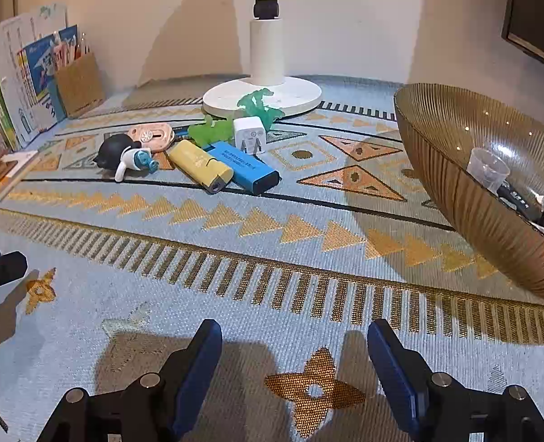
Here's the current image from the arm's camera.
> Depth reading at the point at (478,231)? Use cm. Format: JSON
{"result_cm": 10.9}
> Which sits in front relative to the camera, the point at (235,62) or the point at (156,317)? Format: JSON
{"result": "point at (156,317)"}
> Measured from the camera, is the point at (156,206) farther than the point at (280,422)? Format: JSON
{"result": true}
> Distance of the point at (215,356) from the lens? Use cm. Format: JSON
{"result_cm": 10.0}
